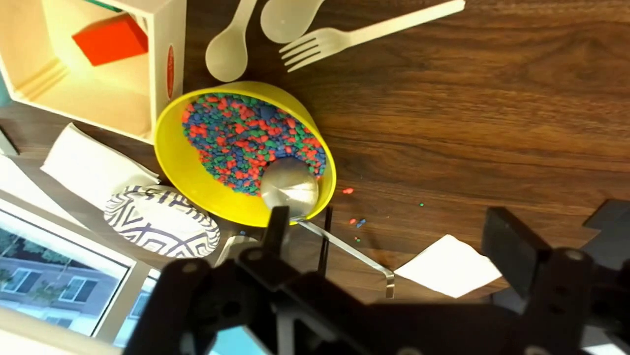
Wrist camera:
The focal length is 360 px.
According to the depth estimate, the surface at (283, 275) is 10.1 cm from the camera.
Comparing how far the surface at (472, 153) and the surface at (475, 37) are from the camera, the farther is the surface at (472, 153).
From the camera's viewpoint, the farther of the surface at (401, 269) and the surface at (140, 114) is the surface at (401, 269).
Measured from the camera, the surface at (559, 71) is 30.8 cm away.
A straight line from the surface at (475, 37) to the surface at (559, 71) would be 8.0 cm long.
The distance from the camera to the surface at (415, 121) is 36.5 cm.
